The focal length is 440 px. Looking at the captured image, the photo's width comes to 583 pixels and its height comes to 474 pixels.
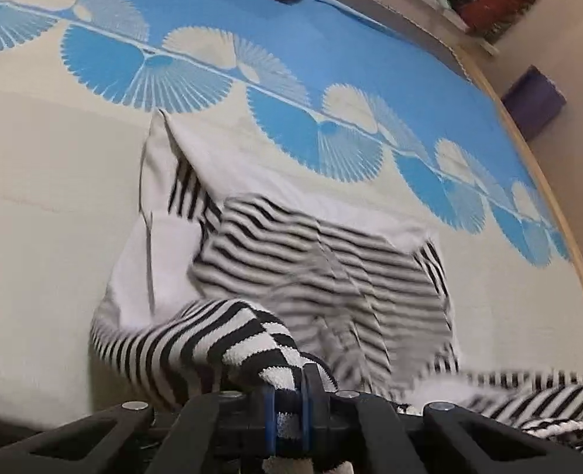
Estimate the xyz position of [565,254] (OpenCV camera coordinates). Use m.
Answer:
(0.722, 0.034, 0.986)

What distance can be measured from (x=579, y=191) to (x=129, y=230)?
1537 millimetres

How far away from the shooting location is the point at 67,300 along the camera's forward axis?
0.332 metres

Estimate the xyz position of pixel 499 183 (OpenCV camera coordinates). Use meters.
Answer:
(0.518, -0.141, 1.000)

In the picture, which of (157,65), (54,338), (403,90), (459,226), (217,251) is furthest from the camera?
(403,90)

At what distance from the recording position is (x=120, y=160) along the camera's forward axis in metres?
0.445

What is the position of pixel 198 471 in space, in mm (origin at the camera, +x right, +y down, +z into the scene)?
(-16, 40, 66)

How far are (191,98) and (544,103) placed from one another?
1441mm

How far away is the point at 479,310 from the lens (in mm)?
643

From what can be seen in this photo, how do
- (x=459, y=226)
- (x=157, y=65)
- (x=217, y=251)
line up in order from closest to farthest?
(x=217, y=251), (x=157, y=65), (x=459, y=226)

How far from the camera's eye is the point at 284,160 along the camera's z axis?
0.591 m

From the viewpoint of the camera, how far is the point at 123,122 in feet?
1.568

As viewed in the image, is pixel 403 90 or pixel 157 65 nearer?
pixel 157 65

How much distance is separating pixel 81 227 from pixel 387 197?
1.519 feet

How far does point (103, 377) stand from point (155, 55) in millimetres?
468

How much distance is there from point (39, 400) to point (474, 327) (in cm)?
57.9

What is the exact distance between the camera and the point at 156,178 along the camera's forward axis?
44.9cm

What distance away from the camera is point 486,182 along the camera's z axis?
3.143 ft

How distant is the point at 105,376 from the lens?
1.032 feet

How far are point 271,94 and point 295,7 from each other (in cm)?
44.2

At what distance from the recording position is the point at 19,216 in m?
0.346

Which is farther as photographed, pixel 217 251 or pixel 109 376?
pixel 217 251

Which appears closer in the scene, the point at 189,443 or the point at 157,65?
the point at 189,443
